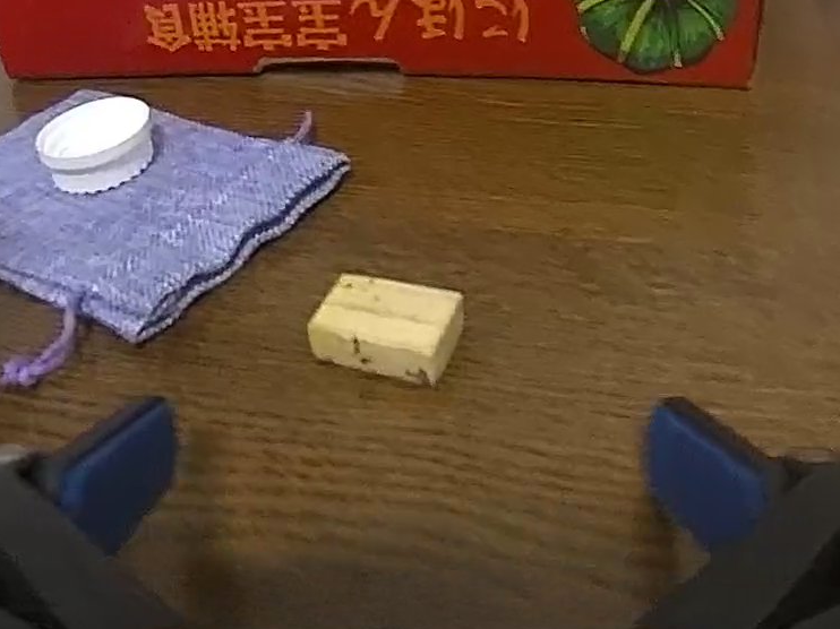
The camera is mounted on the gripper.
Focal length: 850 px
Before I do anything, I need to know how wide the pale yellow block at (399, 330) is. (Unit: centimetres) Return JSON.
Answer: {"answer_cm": 2.2}
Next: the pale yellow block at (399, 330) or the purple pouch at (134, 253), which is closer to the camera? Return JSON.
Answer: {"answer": "pale yellow block"}
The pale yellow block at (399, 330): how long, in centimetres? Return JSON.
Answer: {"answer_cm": 3.4}
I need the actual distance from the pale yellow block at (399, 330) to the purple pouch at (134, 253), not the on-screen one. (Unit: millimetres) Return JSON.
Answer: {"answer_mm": 87}
